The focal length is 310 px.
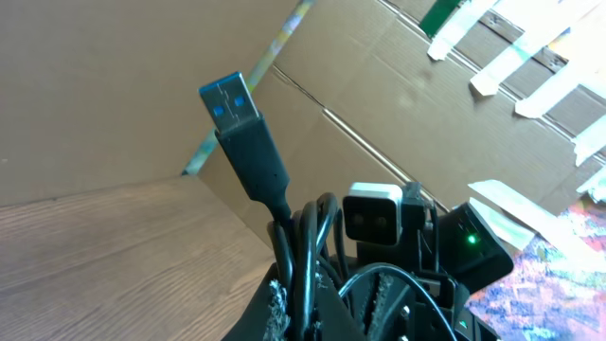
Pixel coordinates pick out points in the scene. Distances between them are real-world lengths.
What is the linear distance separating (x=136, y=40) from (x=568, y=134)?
0.905 m

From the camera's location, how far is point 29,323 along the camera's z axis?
444mm

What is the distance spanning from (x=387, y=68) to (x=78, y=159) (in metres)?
0.735

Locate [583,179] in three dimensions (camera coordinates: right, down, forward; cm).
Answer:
(62.6, 1.9, 68.1)

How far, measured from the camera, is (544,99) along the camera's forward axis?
2.258 ft

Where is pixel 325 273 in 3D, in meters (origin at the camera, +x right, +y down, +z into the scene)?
(0.006, 0.028, 0.085)

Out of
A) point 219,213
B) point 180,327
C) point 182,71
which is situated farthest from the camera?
point 219,213

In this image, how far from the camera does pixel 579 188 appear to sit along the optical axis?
26.97 inches

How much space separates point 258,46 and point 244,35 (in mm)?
80

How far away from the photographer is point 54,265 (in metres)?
0.524

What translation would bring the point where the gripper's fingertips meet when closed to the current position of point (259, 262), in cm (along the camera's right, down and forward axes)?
(-12.5, 22.9, 78.6)

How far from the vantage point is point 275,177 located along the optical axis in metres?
0.109

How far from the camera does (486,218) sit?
2.479 feet

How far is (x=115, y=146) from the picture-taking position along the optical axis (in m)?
0.664

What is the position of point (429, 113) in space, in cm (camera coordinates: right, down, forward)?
(31.6, -14.6, 77.3)

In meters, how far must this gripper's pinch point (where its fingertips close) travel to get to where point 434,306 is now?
0.167

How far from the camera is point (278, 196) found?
0.366ft

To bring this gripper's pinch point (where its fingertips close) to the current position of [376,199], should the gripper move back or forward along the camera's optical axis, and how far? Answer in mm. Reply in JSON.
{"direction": "forward", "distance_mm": 124}

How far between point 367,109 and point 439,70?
19.6cm

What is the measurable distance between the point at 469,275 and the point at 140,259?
0.623 metres

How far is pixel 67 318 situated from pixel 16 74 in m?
0.371

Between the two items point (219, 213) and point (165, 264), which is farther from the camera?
point (219, 213)

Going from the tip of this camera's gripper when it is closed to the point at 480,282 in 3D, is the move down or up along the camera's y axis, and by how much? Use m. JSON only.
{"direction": "down", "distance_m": 0.064}

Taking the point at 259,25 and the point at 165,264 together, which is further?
the point at 259,25

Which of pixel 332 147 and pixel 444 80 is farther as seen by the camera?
pixel 332 147

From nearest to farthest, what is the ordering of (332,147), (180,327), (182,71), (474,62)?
(180,327) → (182,71) → (474,62) → (332,147)

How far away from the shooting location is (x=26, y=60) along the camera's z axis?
42.2 centimetres
